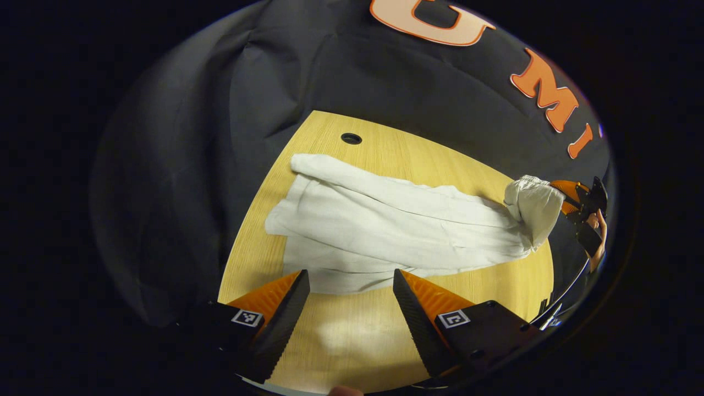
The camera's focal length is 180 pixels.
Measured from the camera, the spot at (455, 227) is 32 cm away.
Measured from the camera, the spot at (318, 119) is 48 cm away.
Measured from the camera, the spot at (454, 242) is 29 cm away.
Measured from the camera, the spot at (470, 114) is 38 cm away.
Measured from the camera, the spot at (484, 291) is 23 cm away.
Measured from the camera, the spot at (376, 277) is 22 cm away.
